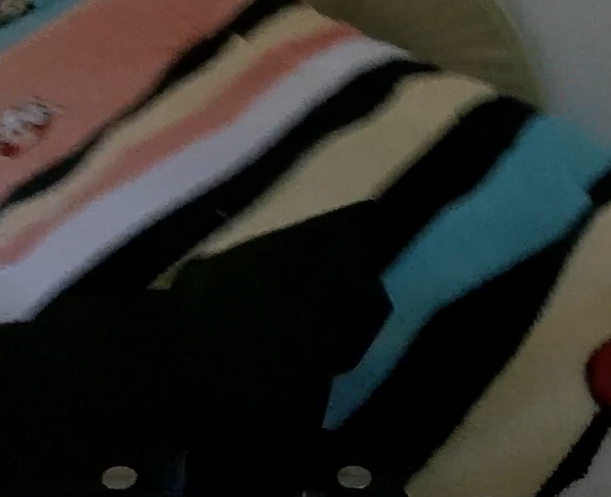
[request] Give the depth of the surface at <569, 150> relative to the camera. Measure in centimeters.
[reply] 19.8 cm.
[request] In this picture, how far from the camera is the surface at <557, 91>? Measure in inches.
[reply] 11.2 in.
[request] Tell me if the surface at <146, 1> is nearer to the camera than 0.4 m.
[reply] No.
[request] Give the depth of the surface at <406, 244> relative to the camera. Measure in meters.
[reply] 0.193 m.
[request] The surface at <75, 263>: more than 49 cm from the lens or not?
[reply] No.
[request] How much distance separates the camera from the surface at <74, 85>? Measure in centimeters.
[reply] 43.7 cm.
